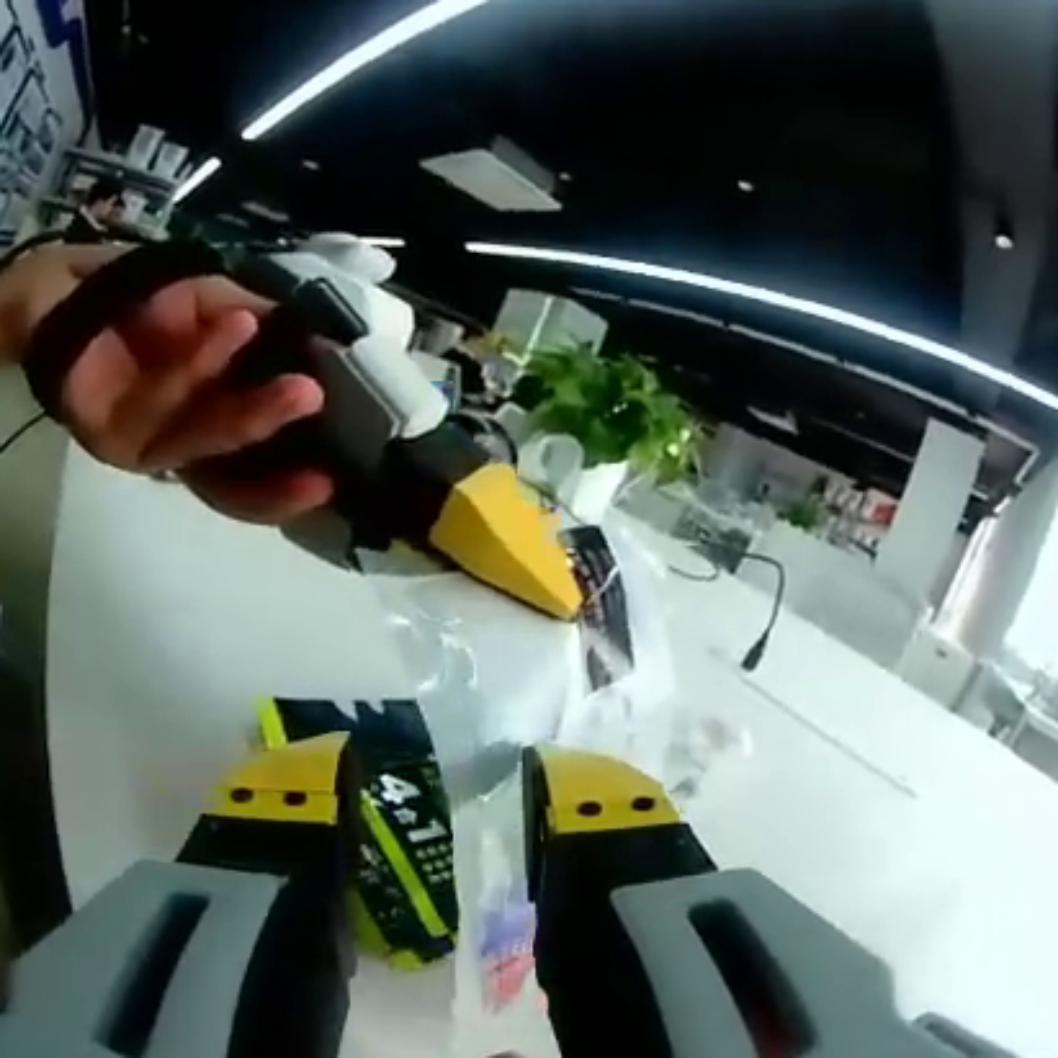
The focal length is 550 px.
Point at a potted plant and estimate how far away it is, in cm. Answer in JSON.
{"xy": [613, 405], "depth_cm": 93.2}
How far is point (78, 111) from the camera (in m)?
3.240
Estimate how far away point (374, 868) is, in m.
0.147
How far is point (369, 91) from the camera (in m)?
3.316
